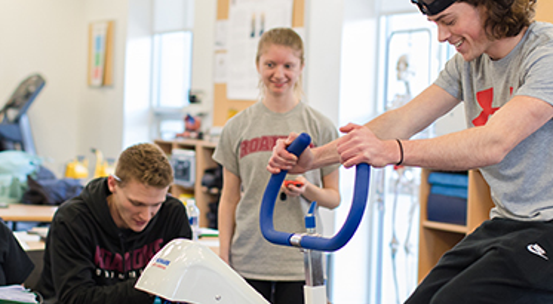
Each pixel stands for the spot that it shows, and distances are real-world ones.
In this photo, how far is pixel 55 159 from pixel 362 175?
9576mm

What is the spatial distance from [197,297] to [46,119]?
9.72m

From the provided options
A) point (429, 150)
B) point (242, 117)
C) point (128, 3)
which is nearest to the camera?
point (429, 150)

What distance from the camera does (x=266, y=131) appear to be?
3.56m

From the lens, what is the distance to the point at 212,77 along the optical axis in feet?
27.8

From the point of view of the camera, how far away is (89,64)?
1115 cm

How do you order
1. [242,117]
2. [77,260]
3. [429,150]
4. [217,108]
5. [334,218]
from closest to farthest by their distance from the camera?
[429,150] → [77,260] → [242,117] → [334,218] → [217,108]

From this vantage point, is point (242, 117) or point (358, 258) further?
point (358, 258)

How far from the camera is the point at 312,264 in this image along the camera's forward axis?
2.07 meters

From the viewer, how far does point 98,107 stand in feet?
35.4

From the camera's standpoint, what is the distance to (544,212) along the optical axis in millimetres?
2199

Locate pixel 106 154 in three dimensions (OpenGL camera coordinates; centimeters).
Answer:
(-180, -3, -1056)

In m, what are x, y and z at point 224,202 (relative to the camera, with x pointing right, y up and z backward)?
(-0.19, -0.18, -3.64)

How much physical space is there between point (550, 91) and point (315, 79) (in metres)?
5.06

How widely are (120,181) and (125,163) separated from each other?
0.06 m

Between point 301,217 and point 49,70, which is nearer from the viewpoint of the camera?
point 301,217

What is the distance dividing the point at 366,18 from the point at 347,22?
162 mm

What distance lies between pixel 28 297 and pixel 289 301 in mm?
928

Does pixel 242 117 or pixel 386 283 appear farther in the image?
pixel 386 283

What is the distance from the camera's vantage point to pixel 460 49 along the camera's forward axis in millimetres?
2310

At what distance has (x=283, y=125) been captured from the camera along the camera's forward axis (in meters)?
3.57

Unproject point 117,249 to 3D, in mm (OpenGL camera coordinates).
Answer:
(-505, -311, -3170)

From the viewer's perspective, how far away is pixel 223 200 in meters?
3.65
